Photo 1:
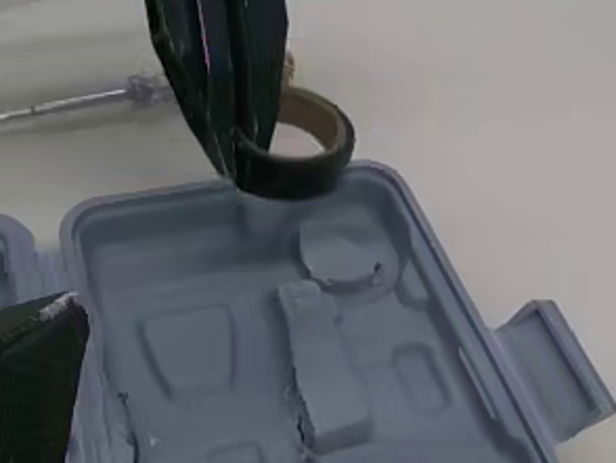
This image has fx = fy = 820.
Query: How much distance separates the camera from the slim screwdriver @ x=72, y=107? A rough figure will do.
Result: Maybe 0.33 m.
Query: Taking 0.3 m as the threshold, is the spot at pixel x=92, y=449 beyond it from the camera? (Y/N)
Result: N
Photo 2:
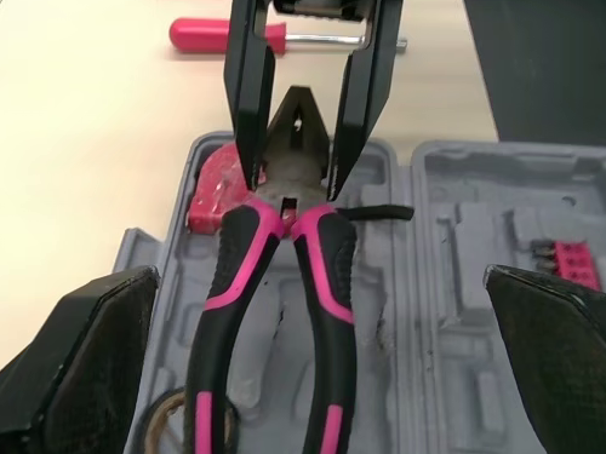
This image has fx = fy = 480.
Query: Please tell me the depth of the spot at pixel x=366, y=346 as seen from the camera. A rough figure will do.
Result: About 0.23 m from the camera.
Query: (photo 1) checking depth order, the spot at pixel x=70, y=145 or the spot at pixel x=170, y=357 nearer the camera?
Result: The spot at pixel x=170, y=357 is closer to the camera.
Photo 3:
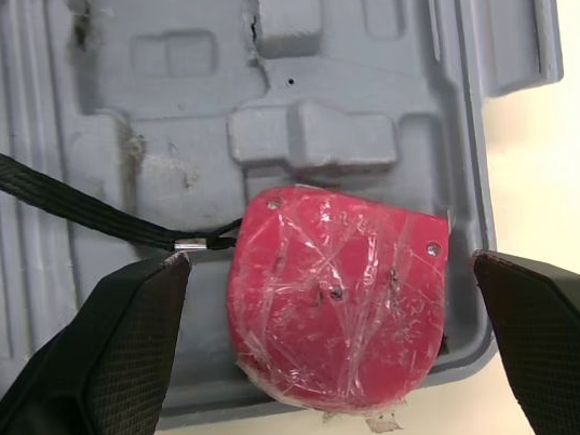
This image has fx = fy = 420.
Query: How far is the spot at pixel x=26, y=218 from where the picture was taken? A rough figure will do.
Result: It's 0.11 m away.
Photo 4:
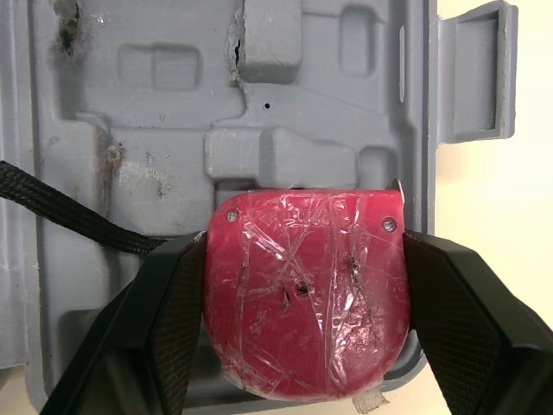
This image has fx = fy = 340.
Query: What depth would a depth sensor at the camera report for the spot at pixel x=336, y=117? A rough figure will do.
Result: It's 0.11 m away.
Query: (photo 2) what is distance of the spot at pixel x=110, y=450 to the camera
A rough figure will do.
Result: I'd estimate 0.07 m.
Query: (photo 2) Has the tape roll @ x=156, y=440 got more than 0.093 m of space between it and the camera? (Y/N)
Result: Y
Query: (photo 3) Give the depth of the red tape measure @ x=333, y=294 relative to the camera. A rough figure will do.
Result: I'd say 0.11 m.
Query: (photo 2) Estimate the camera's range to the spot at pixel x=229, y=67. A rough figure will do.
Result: That's 0.16 m.
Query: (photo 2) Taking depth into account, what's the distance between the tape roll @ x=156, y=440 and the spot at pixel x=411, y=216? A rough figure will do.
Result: approx 0.15 m
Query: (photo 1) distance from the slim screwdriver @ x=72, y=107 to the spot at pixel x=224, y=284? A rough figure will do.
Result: Looks like 0.11 m.
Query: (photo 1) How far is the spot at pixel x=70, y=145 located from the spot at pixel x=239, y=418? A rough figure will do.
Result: Around 0.14 m.
